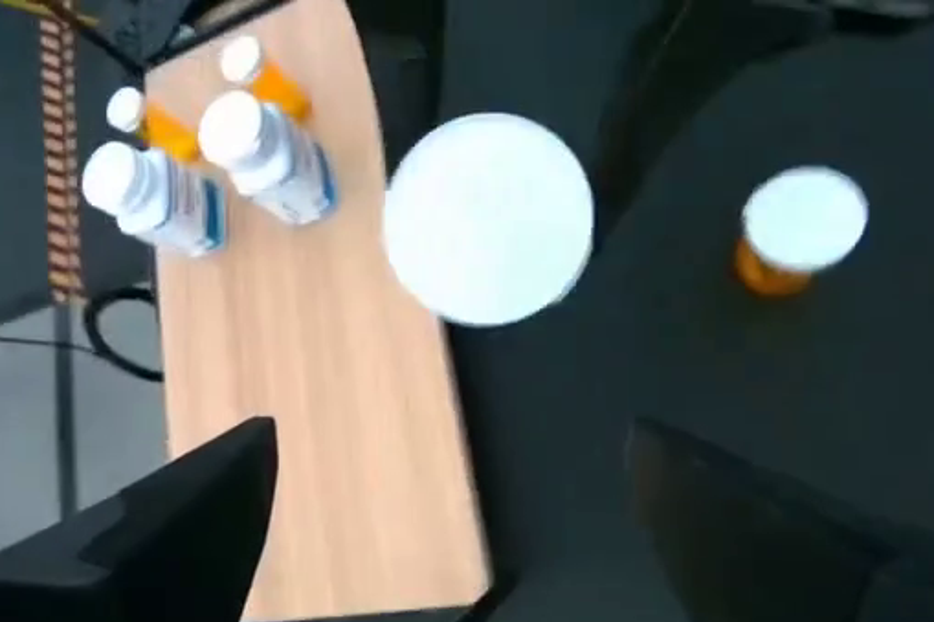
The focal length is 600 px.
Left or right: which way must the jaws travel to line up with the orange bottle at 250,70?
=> Left.
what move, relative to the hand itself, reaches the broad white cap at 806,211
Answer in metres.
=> Right 0.161 m; up 0.020 m; forward 0.158 m.
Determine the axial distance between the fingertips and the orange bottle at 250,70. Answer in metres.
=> About 0.268 m.
